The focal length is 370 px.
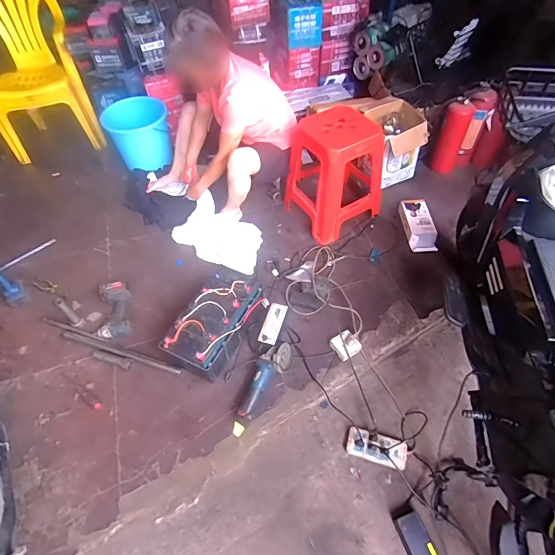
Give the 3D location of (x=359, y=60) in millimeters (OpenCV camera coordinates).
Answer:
(476, -1257, 2155)

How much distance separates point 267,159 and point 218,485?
1340 mm

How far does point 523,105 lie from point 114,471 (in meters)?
1.777

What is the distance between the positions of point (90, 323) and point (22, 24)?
1.755m

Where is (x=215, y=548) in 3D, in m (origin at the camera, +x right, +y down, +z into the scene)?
(-0.187, 0.815, 1.117)

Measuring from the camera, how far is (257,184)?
1849 millimetres

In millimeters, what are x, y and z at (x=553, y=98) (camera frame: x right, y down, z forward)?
(878, -570, 1183)

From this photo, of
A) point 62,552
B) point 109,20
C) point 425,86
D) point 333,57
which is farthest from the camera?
point 333,57

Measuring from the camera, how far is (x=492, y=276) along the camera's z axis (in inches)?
41.85

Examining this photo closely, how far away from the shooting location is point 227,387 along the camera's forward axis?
1318mm

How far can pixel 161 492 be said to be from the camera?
117.0cm

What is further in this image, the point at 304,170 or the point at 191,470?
the point at 304,170

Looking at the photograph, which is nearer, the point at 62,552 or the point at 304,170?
the point at 62,552

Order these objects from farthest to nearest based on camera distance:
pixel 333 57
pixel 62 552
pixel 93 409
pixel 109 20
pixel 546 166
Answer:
pixel 333 57 > pixel 109 20 > pixel 93 409 > pixel 62 552 > pixel 546 166

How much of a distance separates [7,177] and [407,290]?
2319mm

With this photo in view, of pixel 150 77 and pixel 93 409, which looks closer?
pixel 93 409

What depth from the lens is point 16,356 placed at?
4.852ft

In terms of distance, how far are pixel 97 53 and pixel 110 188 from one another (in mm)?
768

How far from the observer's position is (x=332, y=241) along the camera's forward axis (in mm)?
1723

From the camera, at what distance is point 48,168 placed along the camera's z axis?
2.205 metres

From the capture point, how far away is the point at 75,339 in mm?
1494

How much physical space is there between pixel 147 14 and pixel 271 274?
58.19 inches

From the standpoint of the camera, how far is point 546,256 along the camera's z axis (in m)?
0.921
